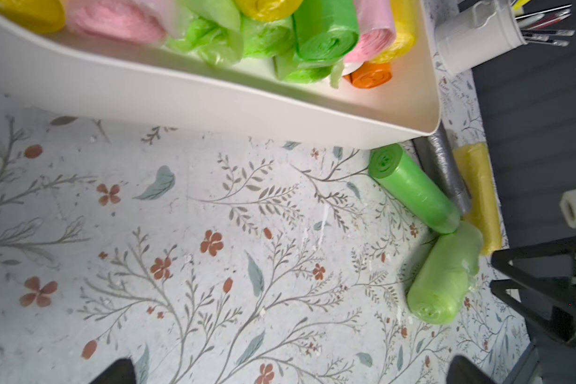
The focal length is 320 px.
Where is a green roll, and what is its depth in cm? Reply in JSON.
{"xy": [396, 170], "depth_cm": 32.4}
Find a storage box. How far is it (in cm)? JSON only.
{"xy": [68, 73], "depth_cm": 11.8}
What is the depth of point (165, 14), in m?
0.165
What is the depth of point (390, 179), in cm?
32.9
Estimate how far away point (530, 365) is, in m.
0.593
